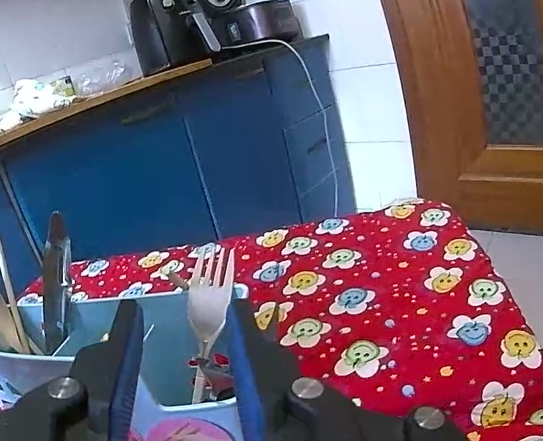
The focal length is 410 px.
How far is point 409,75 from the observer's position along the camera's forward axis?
52.38 inches

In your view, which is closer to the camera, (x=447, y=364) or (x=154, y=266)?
(x=447, y=364)

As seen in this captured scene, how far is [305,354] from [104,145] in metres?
0.698

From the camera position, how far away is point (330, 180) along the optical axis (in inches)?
61.80

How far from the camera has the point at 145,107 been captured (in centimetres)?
89.5

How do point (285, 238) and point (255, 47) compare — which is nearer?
point (285, 238)

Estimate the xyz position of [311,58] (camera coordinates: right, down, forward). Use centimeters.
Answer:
(16.5, -58.7, 142.7)

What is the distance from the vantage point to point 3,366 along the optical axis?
0.196m

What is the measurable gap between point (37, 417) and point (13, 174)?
76.4 centimetres

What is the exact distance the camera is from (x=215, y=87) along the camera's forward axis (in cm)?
106.9

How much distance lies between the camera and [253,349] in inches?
3.72

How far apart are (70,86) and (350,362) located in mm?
1203

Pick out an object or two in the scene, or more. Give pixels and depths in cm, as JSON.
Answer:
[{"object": "holder", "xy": [20, 365], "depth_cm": 19.0}, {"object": "red flowered cloth", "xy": [414, 345], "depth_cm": 28.5}, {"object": "knife", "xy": [55, 278], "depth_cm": 23.7}, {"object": "wooden chopstick", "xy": [7, 281], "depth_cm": 25.0}, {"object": "white plastic fork", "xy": [210, 298], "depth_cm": 22.9}]

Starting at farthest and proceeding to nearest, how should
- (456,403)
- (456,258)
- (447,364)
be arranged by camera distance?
(456,258) → (447,364) → (456,403)

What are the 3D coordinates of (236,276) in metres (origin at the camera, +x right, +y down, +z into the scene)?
(-0.037, 0.060, 0.434)

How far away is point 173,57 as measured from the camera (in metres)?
1.168

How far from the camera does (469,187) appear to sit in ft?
4.515

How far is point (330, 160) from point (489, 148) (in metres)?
0.616
